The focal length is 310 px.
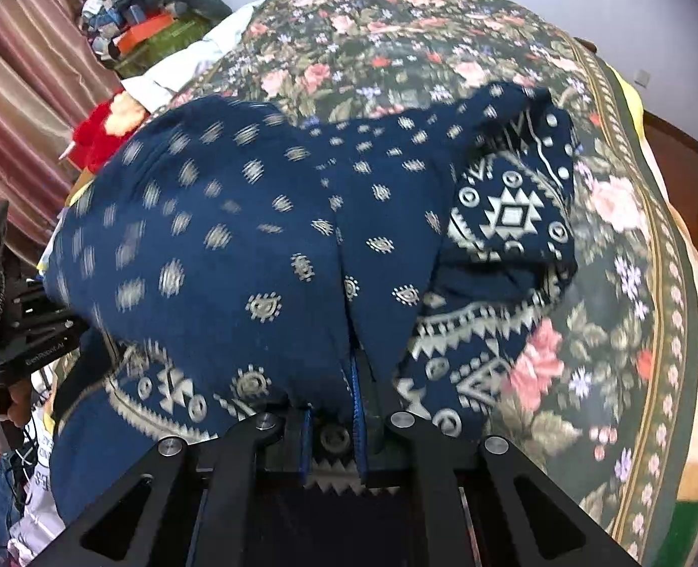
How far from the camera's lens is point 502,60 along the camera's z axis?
0.267 metres

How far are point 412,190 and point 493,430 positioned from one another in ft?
0.421

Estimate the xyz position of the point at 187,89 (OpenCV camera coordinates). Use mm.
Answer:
(-316, -386, 464)

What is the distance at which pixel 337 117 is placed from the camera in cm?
28.7

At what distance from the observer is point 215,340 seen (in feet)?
0.289

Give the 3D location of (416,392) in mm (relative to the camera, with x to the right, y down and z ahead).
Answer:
(30, 48, 128)

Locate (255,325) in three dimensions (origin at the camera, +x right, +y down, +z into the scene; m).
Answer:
(-0.028, 0.013, 0.091)

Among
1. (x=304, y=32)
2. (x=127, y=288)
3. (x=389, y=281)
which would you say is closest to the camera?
(x=127, y=288)

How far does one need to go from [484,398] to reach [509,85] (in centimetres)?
20.1

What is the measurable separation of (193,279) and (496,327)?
0.441 ft

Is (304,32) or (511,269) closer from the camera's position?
(511,269)

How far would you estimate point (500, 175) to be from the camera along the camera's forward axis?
16.6cm

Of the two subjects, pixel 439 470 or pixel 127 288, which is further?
pixel 127 288

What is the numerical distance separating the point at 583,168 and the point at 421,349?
0.207m

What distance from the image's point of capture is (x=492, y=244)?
152 millimetres

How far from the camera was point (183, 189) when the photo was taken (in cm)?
10.2

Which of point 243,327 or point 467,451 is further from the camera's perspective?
point 243,327

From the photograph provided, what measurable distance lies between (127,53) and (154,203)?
1.724m

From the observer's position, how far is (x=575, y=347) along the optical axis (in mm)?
140

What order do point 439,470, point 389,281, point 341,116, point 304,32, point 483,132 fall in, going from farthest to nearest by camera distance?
1. point 304,32
2. point 341,116
3. point 483,132
4. point 389,281
5. point 439,470

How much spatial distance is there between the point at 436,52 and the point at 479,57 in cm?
5.2

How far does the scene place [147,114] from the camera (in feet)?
1.582

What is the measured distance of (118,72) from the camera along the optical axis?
3.398ft
